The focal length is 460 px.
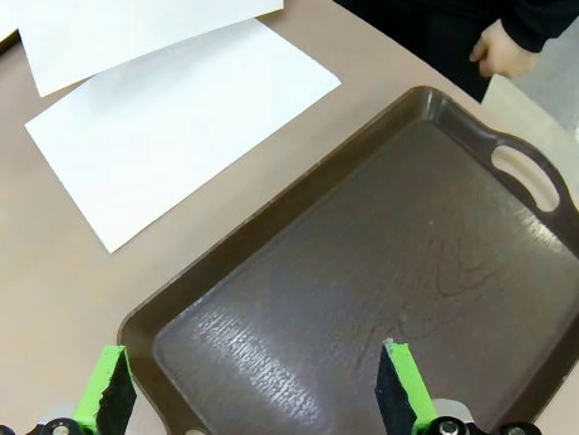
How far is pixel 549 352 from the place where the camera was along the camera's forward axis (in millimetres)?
329

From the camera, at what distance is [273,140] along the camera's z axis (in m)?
0.45

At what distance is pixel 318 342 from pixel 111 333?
185 millimetres

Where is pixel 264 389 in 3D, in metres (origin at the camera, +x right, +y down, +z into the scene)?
(-0.018, 0.137, 0.348)

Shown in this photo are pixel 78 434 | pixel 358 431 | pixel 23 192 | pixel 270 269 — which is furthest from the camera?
pixel 23 192

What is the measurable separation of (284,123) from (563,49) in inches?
69.57

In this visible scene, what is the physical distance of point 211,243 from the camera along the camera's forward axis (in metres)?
0.41

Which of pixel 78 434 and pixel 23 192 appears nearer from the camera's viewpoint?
pixel 78 434

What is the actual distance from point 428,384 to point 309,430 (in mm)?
100

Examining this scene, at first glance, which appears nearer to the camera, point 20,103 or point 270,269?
point 270,269

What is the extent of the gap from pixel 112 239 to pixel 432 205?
0.30 meters

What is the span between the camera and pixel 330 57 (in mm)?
491

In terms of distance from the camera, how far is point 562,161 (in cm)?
139.9

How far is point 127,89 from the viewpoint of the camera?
1.663 ft

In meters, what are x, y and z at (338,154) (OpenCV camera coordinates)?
(0.045, -0.057, 0.407)

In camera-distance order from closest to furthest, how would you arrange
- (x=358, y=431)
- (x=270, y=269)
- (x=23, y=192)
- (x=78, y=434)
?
(x=78, y=434) < (x=358, y=431) < (x=270, y=269) < (x=23, y=192)

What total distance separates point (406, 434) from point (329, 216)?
30.7 cm

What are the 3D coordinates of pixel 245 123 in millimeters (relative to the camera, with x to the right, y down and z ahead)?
(-44, -96, 463)

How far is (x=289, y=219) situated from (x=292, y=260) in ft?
0.12

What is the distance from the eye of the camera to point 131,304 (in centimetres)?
39.3

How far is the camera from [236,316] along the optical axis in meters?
0.38

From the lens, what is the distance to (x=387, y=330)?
35.8 centimetres

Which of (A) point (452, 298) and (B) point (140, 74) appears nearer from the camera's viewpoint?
(A) point (452, 298)
